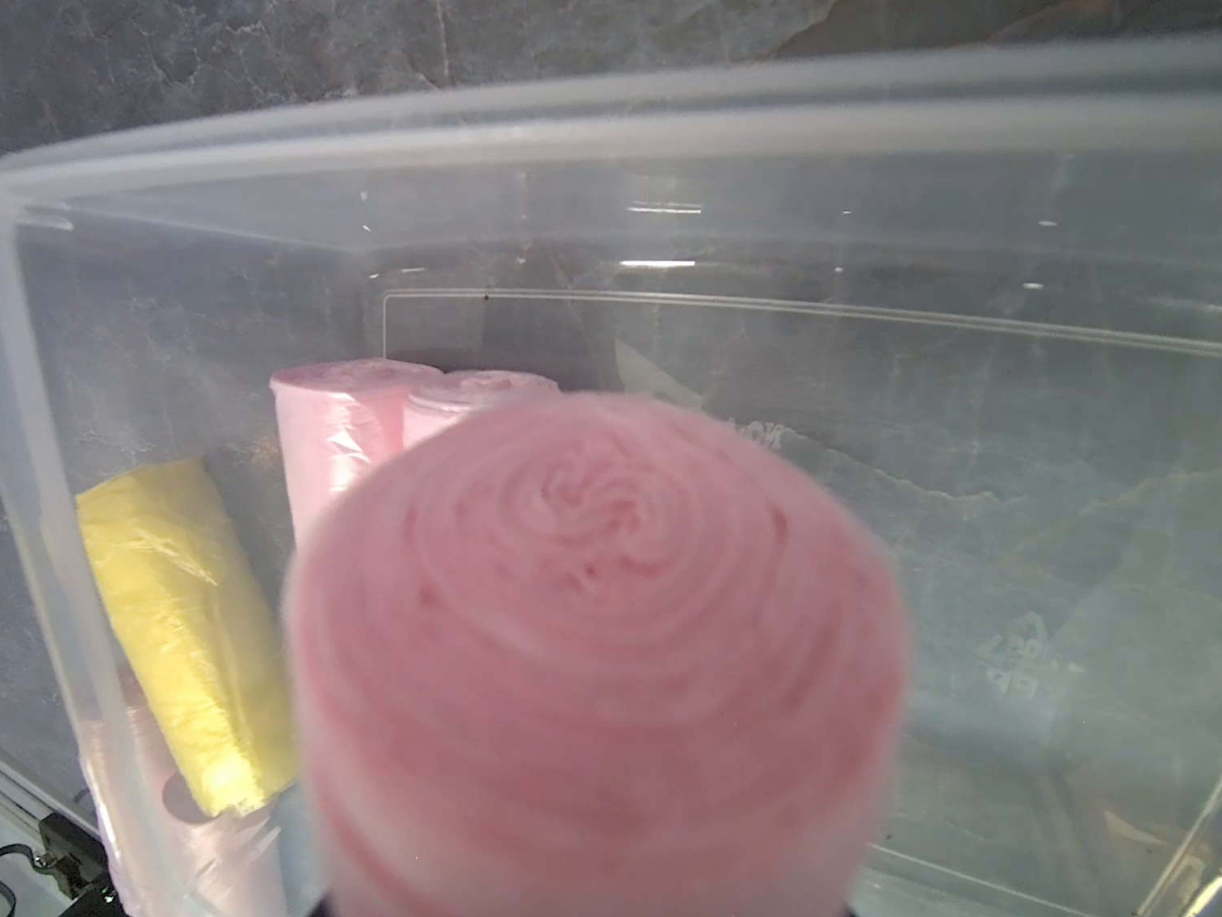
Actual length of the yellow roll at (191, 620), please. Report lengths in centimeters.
13.4cm
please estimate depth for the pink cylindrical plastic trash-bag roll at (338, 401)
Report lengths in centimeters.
14.4cm
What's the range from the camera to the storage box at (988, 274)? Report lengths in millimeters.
124mm
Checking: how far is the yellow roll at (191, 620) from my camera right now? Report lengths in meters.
0.212m
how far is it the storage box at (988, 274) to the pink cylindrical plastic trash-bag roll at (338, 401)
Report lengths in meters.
0.161m
